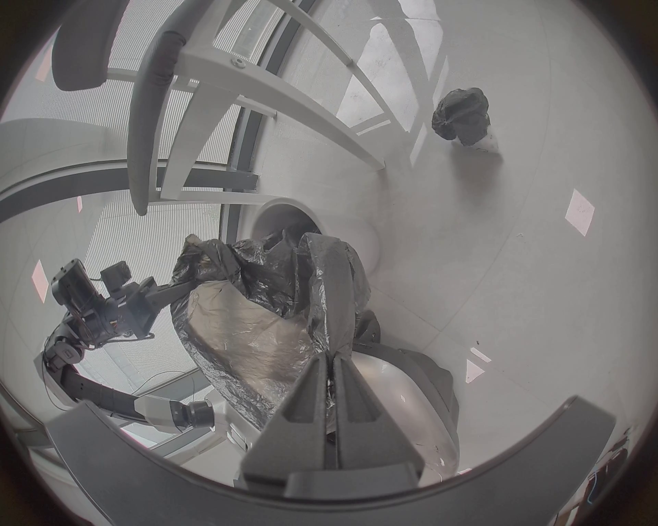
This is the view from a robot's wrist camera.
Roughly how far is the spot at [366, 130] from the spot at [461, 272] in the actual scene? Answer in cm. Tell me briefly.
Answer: The distance from the spot at [366, 130] to the spot at [461, 272] is 41.1 centimetres.
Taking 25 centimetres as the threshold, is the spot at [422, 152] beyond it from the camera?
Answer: Yes
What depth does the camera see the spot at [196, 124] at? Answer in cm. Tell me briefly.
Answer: Along the camera's viewing axis, the spot at [196, 124] is 12.9 centimetres out.
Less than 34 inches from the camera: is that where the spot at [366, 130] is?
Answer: Yes
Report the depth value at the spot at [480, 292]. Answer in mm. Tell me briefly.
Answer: Relative to the camera, the spot at [480, 292] sits at a depth of 315 millimetres.
